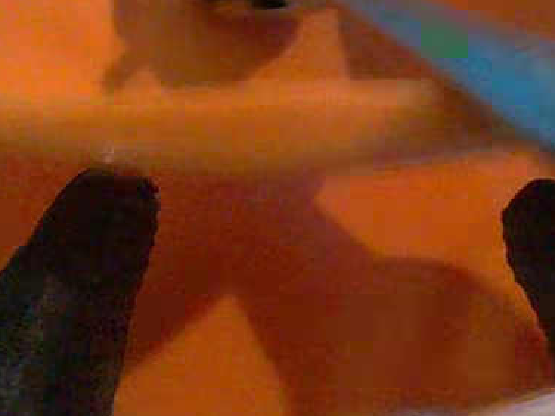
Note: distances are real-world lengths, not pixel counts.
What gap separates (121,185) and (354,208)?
50 millimetres

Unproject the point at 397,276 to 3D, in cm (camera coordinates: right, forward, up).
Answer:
(2.2, 11.0, -1.3)

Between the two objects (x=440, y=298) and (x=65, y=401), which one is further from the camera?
(x=440, y=298)

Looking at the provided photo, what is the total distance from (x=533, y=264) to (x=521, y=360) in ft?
0.05

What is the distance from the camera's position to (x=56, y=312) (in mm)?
68

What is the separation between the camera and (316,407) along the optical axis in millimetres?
100

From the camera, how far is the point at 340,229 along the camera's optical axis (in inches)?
4.65

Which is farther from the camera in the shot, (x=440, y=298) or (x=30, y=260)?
(x=440, y=298)

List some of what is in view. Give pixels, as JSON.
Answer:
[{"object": "knife", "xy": [543, 95]}]

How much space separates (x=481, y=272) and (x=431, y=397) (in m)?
0.02

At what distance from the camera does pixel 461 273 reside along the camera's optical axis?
107 millimetres

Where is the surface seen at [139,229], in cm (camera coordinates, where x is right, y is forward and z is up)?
(-2.1, 9.2, -0.3)

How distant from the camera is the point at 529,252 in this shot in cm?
9.2

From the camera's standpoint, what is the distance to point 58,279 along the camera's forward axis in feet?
0.23

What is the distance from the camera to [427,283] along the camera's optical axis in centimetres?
10.7

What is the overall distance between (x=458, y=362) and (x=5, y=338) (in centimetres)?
6.9

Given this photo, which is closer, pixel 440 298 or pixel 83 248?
pixel 83 248

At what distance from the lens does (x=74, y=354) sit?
0.07m
